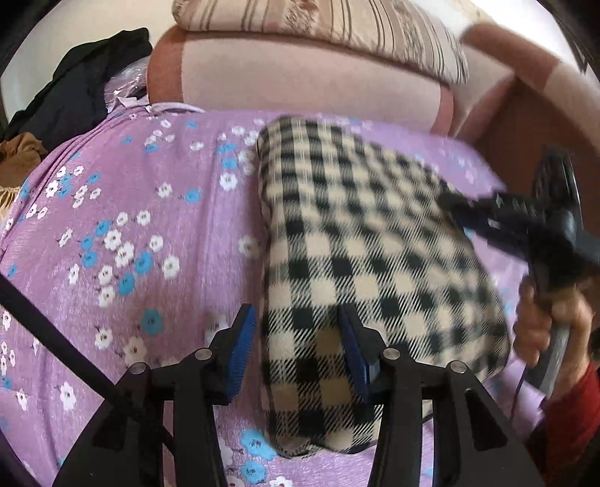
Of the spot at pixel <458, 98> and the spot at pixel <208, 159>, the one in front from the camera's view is the spot at pixel <208, 159>.
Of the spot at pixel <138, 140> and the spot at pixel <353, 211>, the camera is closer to the spot at pixel <353, 211>.
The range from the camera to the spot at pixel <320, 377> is 10.8 cm.
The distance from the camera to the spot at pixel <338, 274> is 14.1 cm.
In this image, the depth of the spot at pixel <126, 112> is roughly 31.8 cm.
